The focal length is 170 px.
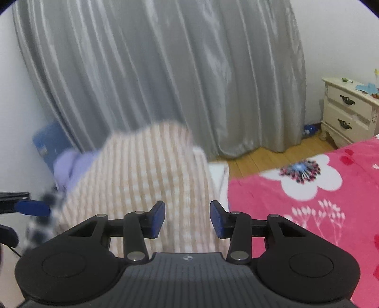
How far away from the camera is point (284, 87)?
963 mm

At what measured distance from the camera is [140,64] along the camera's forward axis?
3.099 feet

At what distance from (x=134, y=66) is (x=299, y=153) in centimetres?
126.9

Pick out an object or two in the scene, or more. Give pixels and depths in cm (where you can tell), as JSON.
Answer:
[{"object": "blue box", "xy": [50, 142], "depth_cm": 104.6}, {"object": "cream nightstand", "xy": [348, 114]}, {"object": "pink floral blanket", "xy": [308, 200], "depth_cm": 31.1}]

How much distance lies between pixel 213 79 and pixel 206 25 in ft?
1.125

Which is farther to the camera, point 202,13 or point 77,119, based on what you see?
point 77,119

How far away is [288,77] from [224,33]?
0.506 m

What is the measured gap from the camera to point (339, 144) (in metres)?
0.899

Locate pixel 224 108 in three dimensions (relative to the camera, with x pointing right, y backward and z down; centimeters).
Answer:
(23.2, -107.1, -33.7)

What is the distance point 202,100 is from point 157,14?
0.626 m

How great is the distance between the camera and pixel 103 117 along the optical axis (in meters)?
1.101

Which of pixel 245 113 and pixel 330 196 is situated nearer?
pixel 330 196

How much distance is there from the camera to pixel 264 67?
91.0 centimetres

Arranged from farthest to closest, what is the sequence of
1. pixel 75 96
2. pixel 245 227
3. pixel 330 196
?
1. pixel 75 96
2. pixel 330 196
3. pixel 245 227

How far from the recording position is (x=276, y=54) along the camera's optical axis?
847mm

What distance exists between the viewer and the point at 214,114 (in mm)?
1104

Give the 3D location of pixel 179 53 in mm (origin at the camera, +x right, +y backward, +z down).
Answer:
(-51, -889, -633)

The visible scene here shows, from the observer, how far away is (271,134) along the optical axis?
116.1 centimetres
